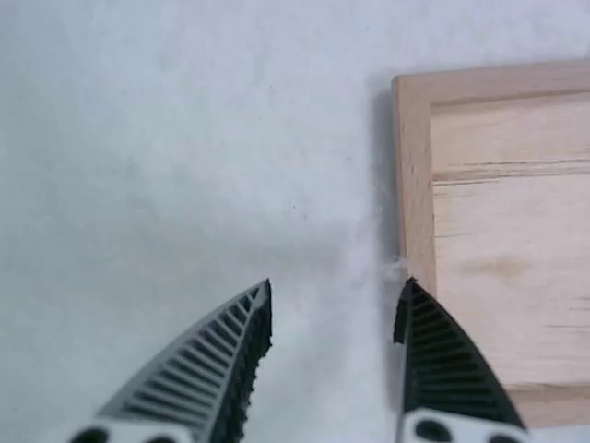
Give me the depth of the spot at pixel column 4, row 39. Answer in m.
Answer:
0.144 m
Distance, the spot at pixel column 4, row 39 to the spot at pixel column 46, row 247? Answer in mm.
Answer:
74 mm
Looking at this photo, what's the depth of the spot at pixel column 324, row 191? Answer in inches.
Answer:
5.7 in
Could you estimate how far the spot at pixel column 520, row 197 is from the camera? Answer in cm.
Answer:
14.1 cm
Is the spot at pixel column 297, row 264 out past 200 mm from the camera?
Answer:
no
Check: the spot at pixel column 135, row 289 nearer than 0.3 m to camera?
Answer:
yes
